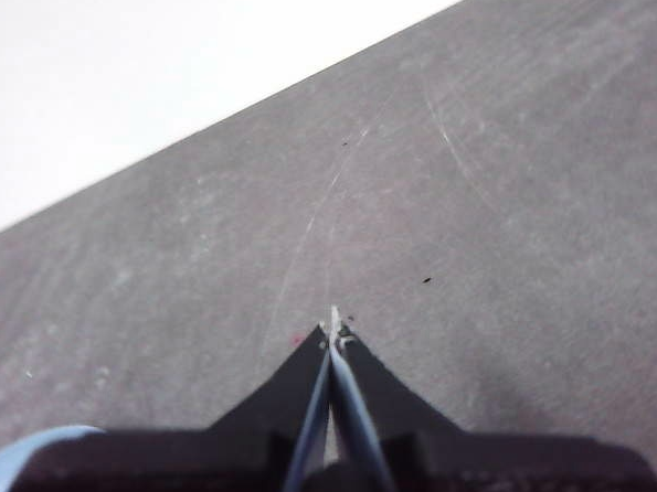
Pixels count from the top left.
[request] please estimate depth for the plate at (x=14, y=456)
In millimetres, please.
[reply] about 302 millimetres
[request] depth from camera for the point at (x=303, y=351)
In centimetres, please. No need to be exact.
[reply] about 11 centimetres
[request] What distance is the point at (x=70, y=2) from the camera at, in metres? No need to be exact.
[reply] about 0.65 metres
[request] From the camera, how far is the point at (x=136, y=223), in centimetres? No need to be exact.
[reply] about 56 centimetres
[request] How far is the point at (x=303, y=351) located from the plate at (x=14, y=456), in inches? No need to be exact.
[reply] about 11 inches
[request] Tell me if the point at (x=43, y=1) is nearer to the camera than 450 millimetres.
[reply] no
